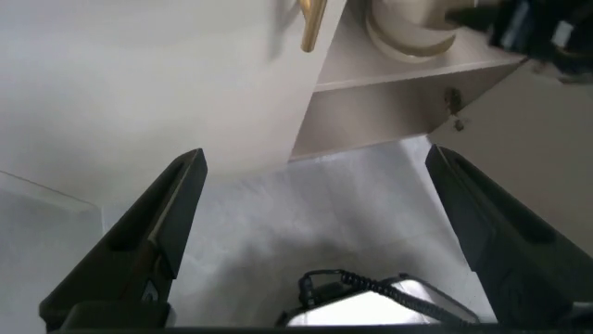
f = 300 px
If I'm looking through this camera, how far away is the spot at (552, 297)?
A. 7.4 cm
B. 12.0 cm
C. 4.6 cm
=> A. 7.4 cm
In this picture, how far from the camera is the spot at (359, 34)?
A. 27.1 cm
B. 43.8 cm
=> B. 43.8 cm
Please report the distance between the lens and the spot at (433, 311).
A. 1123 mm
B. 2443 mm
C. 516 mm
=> C. 516 mm
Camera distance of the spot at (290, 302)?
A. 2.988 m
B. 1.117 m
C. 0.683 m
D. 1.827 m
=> C. 0.683 m
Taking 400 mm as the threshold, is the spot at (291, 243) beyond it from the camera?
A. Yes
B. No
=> A. Yes
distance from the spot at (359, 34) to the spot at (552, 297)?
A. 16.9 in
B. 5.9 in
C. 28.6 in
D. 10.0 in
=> A. 16.9 in
